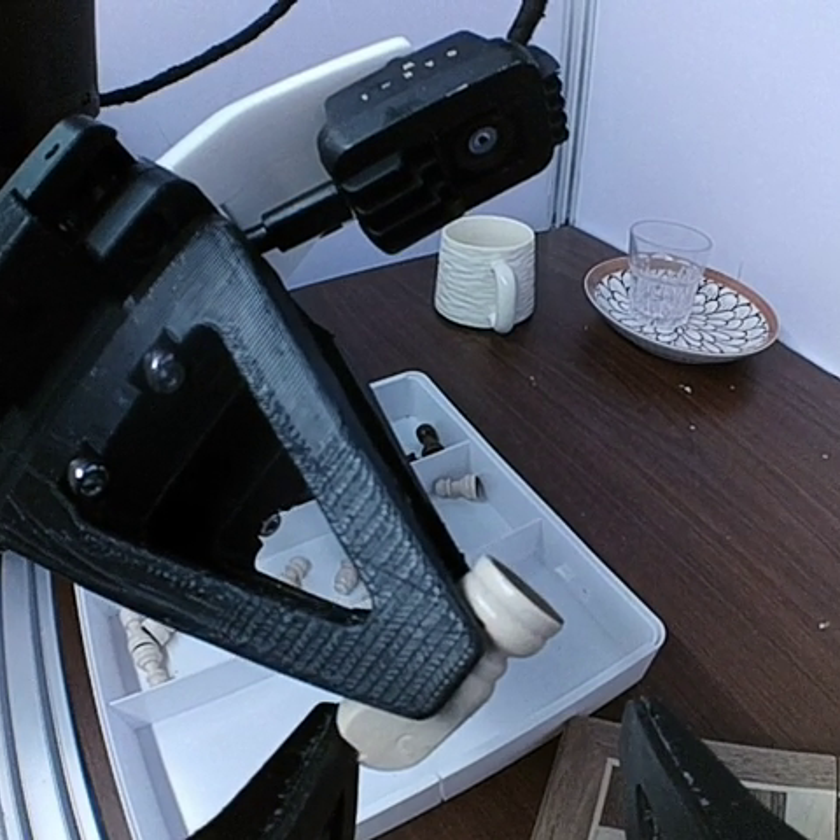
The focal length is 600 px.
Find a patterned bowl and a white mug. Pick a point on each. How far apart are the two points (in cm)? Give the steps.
Patterned bowl: at (730, 324), depth ≈ 59.0 cm
White mug: at (485, 258), depth ≈ 52.6 cm
Offset across the image ≈ 26.5 cm
Depth offset = 59.0 - 52.6 = 6.4 cm
Total distance = sqrt(offset across the image^2 + depth offset^2) = sqrt(26.5^2 + 6.4^2) = 27.3 cm
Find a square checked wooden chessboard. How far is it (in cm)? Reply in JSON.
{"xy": [832, 797], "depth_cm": 21.1}
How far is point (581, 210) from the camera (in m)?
0.841
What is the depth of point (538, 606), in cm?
7.9
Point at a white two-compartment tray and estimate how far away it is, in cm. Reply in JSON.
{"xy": [195, 735], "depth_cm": 24.9}
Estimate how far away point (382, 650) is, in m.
0.073
